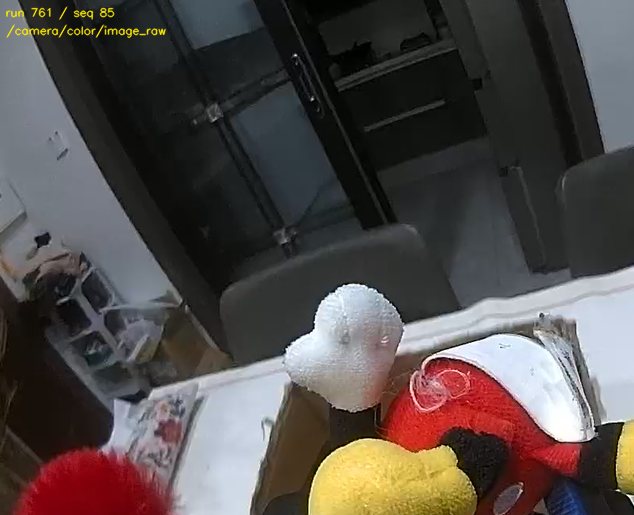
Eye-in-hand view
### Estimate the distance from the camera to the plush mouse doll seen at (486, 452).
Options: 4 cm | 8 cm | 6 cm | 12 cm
8 cm

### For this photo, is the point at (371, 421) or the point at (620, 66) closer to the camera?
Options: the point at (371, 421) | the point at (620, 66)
the point at (371, 421)

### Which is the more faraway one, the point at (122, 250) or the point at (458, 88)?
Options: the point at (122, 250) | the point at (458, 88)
the point at (458, 88)

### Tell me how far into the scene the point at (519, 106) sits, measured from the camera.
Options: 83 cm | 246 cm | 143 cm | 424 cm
143 cm

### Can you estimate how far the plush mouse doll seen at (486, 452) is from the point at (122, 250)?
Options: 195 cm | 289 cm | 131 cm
195 cm

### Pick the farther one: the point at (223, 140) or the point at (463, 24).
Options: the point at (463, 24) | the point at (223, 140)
the point at (223, 140)

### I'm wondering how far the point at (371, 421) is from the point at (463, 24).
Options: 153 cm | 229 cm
153 cm

